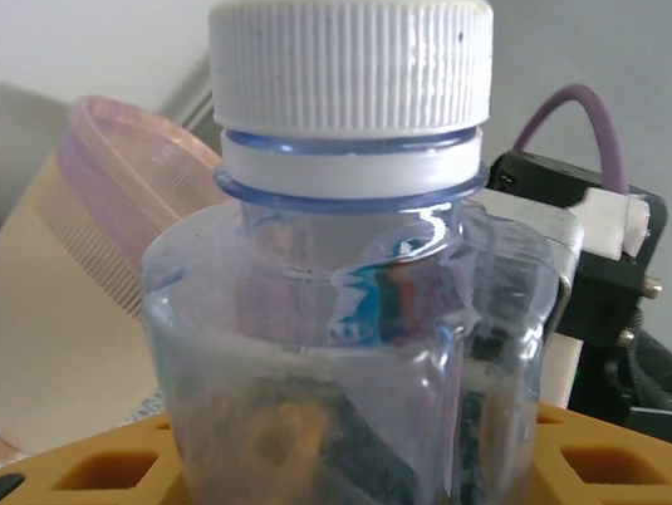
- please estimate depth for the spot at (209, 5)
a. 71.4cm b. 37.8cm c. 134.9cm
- a
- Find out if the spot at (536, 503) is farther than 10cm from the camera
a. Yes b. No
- b
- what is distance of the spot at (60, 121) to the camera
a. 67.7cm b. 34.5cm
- a
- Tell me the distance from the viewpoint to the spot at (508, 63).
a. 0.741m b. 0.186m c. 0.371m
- a
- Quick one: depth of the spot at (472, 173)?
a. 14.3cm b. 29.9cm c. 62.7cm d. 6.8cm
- d
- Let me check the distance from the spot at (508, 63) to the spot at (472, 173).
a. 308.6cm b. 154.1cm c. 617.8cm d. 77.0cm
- d
